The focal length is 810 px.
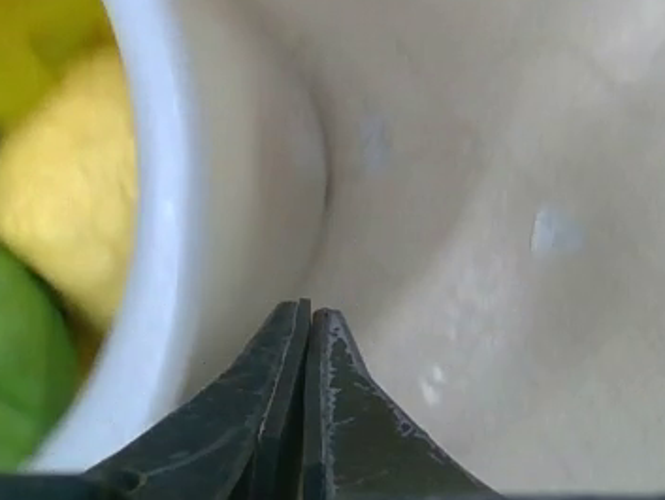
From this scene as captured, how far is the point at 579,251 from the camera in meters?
0.261

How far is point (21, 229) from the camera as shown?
0.624 feet

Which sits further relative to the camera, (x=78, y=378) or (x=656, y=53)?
(x=656, y=53)

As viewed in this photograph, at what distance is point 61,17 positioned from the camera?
187mm

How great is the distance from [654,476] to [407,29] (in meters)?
0.167

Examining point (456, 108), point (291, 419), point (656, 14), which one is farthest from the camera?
point (456, 108)

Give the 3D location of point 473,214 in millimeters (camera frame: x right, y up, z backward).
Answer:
(48, 12, -271)

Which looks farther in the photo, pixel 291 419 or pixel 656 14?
pixel 656 14

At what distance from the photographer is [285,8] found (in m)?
0.286

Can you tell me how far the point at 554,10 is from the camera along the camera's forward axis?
0.834ft

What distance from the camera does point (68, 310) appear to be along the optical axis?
7.74 inches

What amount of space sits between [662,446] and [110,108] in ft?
0.646

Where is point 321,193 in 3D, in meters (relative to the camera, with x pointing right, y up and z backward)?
(-0.004, 0.020, -0.276)

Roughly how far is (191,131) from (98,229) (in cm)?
5.7

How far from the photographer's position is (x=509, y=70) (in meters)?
0.261

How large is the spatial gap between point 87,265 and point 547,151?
0.489 ft

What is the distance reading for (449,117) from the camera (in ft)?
0.887

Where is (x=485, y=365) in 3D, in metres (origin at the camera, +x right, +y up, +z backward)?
(0.052, -0.038, -0.276)

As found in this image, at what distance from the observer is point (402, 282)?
0.927 ft

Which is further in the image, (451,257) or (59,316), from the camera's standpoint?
(451,257)

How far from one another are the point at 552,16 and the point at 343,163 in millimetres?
86

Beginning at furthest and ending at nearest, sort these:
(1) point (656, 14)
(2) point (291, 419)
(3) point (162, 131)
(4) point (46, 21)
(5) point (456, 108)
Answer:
(5) point (456, 108) → (1) point (656, 14) → (4) point (46, 21) → (3) point (162, 131) → (2) point (291, 419)
